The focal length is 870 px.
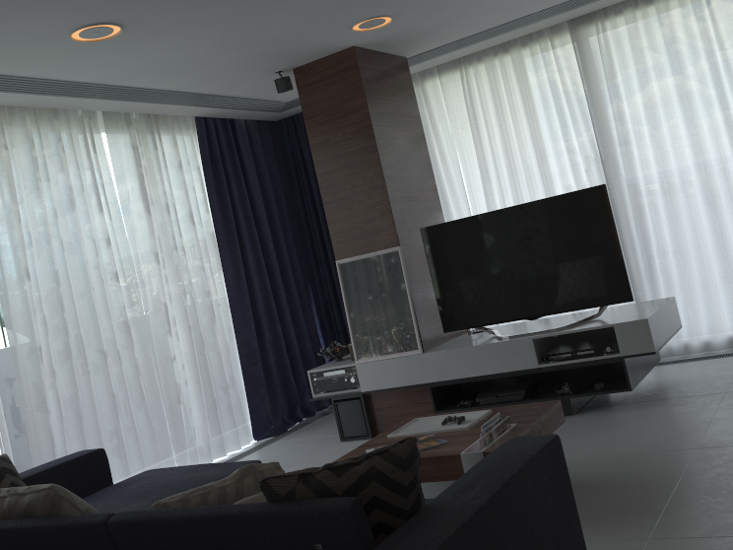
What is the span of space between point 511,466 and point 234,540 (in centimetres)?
78

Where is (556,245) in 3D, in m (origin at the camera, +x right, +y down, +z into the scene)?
(1.14, -0.18, 5.31)

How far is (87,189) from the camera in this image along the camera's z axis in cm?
567

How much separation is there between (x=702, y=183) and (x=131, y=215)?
3.96 meters

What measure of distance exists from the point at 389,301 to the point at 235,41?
6.31 ft

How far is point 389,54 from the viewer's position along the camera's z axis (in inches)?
239

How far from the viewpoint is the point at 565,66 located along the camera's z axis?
651cm

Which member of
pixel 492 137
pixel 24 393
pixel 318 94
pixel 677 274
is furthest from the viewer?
pixel 492 137

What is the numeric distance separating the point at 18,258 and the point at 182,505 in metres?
3.10

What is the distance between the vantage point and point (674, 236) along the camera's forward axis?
622 cm

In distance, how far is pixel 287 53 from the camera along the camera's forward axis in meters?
5.44

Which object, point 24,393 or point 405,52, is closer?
point 24,393

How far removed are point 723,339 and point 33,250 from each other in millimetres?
4648

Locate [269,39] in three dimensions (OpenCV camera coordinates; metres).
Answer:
(-0.57, -1.38, 5.04)

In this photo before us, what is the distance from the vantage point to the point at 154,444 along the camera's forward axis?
5746 millimetres

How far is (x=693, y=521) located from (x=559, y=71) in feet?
13.4

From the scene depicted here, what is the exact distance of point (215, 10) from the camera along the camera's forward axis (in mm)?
4285

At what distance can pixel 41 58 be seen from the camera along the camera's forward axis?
4.41 metres

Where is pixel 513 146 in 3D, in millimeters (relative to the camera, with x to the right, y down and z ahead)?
(1145, -1003, 6776)

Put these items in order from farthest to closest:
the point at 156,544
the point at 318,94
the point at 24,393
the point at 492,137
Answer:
the point at 492,137 → the point at 318,94 → the point at 24,393 → the point at 156,544

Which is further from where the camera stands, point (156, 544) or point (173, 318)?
point (173, 318)

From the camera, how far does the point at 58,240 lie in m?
5.37

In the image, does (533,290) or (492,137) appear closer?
(533,290)
